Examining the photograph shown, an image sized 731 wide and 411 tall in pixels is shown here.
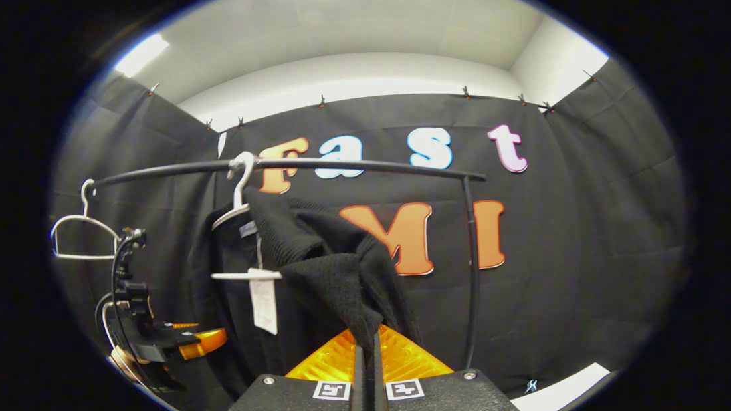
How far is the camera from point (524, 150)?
34.58 inches

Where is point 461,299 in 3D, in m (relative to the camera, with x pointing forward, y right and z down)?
(0.719, 0.395, 0.424)

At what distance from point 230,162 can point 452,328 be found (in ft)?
3.219

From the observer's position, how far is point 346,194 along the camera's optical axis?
93.5 centimetres

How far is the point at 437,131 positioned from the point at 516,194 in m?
0.534

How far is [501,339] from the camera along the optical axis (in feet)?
2.106

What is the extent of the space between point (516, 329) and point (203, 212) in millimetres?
1786

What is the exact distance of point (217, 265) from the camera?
0.289m

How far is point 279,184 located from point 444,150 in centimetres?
84.4

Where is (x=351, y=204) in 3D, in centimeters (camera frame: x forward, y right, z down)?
(91.2, -6.0, -0.7)

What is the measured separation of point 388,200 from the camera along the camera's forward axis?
0.884 metres

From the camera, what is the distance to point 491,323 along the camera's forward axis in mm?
675

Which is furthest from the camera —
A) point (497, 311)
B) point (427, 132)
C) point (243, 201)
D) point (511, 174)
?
point (427, 132)

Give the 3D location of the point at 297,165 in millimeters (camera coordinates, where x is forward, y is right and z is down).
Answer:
(329, -109, -76)

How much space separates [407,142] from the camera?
101.5cm

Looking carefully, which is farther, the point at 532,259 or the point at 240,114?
the point at 240,114

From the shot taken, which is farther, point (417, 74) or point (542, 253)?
point (417, 74)

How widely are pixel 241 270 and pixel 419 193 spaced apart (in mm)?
748

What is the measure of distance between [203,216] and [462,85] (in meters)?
2.025

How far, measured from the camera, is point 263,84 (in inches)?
60.53

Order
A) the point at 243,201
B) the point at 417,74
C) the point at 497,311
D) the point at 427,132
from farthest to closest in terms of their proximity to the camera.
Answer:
1. the point at 417,74
2. the point at 427,132
3. the point at 497,311
4. the point at 243,201

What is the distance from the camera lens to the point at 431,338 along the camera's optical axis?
2.335 ft

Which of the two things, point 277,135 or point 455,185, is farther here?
point 277,135
